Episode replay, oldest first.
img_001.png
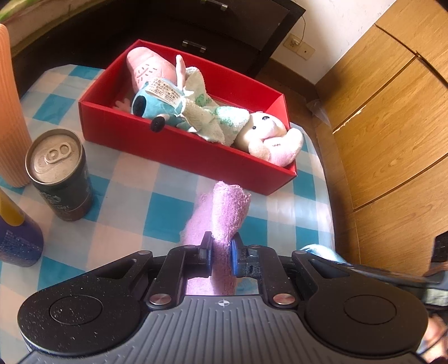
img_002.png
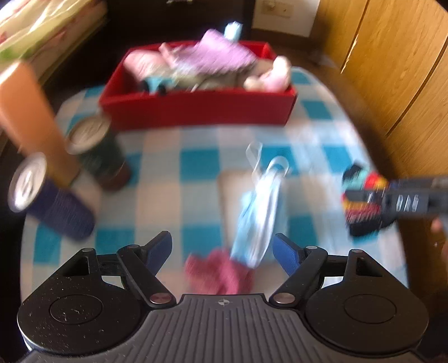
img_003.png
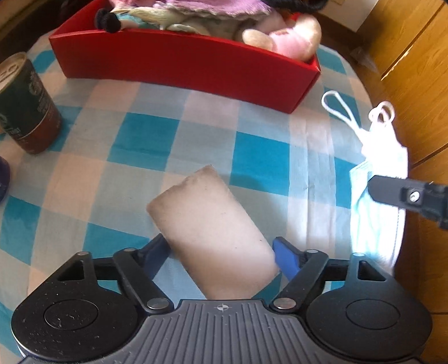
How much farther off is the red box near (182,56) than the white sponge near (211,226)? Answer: 3.0 centimeters
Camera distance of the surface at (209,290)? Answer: 12.6 centimeters
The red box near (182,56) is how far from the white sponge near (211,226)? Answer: 14.9 centimeters
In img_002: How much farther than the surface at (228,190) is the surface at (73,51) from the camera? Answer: 10.4 centimeters
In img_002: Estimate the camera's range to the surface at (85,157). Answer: 17.8 centimeters
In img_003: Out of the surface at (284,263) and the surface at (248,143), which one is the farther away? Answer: The surface at (248,143)
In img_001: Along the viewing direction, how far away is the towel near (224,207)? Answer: 14.6 centimeters
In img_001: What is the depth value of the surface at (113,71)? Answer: 22.3 centimeters
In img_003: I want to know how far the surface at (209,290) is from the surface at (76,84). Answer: 25.8 centimeters
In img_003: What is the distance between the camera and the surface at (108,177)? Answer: 16.4 centimeters
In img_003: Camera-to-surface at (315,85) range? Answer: 24.9 centimeters
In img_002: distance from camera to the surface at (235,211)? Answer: 25.0 centimeters
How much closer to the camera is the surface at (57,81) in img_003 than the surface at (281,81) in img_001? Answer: 90.7 centimeters
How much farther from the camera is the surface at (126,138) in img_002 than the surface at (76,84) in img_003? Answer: 10.2 centimeters
